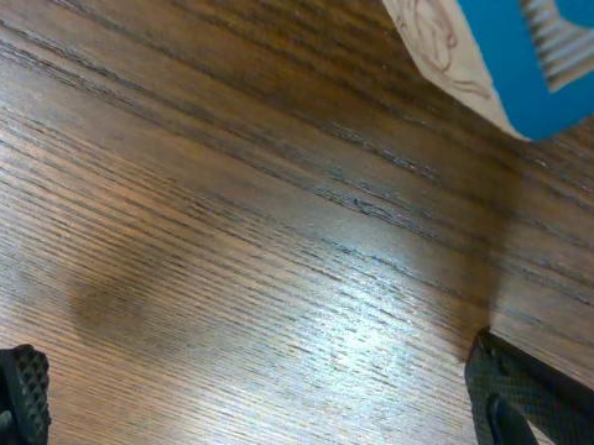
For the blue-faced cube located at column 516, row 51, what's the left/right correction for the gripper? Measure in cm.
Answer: 2.6 centimeters to the right, roughly.
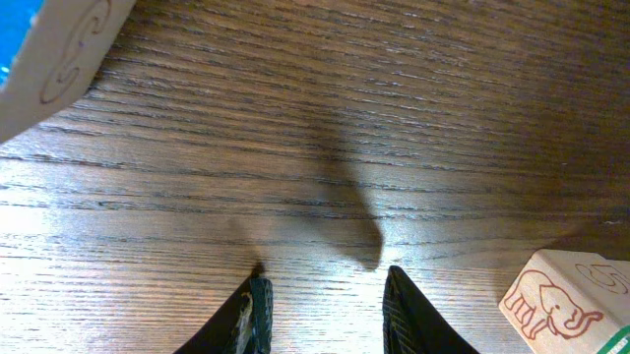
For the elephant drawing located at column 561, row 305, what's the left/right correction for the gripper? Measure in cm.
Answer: 7.9 centimeters to the right, roughly.
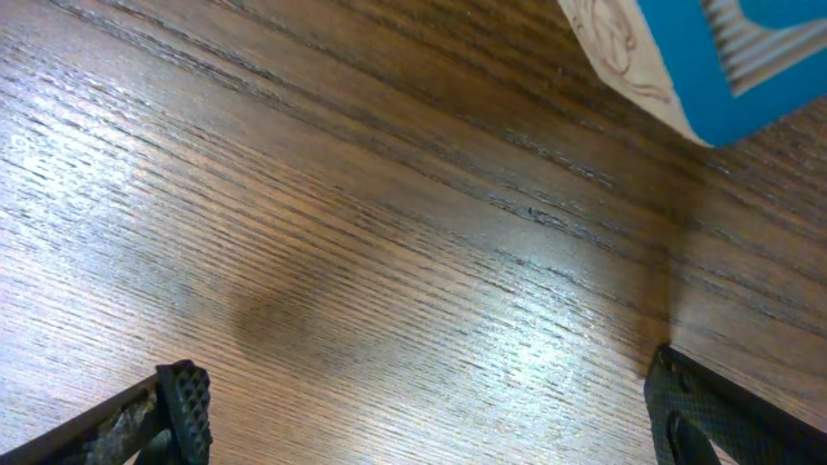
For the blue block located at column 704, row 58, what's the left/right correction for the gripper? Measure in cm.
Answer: 2.6 centimeters to the right, roughly.
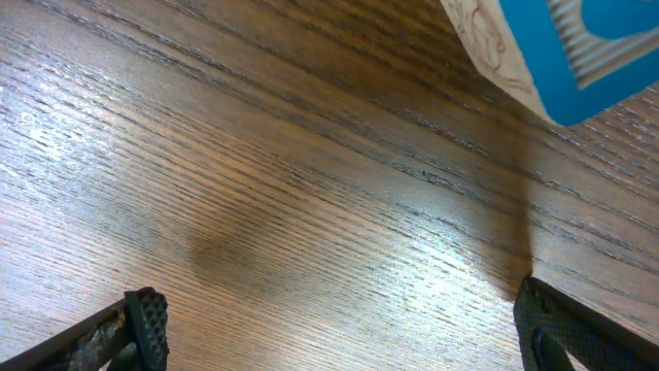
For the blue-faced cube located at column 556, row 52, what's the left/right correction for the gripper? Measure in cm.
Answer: 2.7 centimeters to the right, roughly.
